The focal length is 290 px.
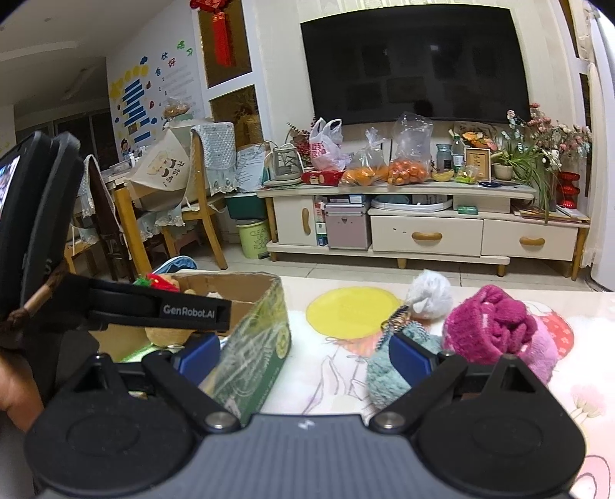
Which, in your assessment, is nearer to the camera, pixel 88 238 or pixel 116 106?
pixel 88 238

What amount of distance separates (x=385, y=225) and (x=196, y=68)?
1564 mm

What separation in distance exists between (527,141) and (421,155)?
56.6 centimetres

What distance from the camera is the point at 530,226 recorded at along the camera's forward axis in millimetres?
929

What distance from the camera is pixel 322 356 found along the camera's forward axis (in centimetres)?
31.4

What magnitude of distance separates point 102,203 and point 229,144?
0.772 metres

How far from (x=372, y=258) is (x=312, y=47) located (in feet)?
3.786

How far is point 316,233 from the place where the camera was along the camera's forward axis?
4.506 ft

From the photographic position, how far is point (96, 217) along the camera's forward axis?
1254 millimetres

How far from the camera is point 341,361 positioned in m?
0.303

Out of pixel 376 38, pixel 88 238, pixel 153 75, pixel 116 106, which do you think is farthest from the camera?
pixel 116 106

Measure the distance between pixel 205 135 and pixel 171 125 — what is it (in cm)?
18.8

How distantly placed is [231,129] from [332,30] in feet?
2.576

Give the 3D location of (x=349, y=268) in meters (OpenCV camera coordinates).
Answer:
(0.196, 0.014, 1.343)

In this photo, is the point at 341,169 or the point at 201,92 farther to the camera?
the point at 201,92

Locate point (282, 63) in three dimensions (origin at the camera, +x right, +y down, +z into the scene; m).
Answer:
(-0.140, -1.117, 1.278)

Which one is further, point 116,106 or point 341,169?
point 116,106

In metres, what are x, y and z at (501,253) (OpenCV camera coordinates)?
(0.837, -0.054, 1.033)

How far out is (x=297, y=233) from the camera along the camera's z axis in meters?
1.411

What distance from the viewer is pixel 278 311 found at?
11.19 inches

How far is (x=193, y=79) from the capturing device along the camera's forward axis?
147.5 centimetres

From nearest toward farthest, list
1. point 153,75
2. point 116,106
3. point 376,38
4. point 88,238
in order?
point 376,38
point 88,238
point 153,75
point 116,106

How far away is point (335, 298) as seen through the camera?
1.380 ft
